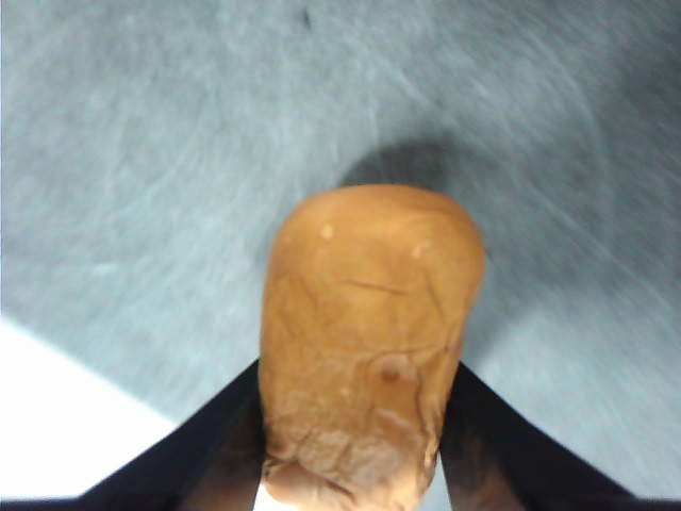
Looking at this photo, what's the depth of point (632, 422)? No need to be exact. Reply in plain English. I'd say 154 millimeters.
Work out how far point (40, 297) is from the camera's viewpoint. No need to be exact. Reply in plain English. Approximately 166 millimeters.
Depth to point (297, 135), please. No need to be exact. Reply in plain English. Approximately 134 millimeters.
